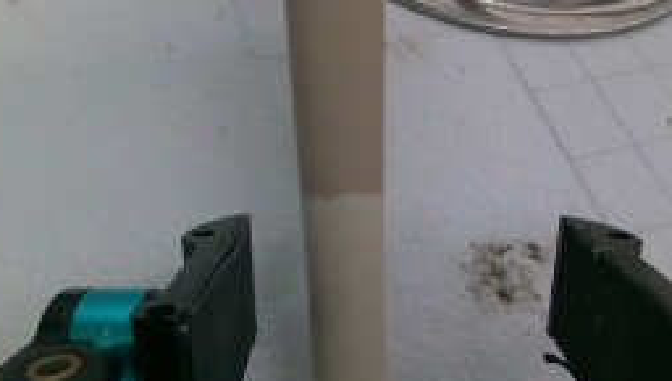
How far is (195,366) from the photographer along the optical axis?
65 millimetres

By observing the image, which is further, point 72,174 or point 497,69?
point 497,69

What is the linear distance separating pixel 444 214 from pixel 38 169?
0.318ft

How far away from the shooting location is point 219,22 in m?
0.167

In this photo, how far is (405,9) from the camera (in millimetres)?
174

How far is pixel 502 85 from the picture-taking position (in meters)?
0.159

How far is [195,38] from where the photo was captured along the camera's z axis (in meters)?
0.163

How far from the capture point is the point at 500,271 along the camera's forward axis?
0.127 meters

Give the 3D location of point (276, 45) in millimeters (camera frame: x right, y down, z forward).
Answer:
(-16, -40, 163)

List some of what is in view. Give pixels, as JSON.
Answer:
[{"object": "handle", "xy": [337, 179]}]

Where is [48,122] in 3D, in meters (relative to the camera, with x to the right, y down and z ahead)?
(-0.072, -0.017, 0.145)

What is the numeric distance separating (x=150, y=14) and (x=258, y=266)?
0.087 meters

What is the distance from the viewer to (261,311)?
120 mm

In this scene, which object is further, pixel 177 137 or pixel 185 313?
pixel 177 137

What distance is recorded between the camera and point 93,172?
0.137 metres

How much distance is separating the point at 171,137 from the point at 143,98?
0.016m

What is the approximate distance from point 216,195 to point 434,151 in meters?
0.055

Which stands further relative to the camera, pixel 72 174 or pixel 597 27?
pixel 597 27
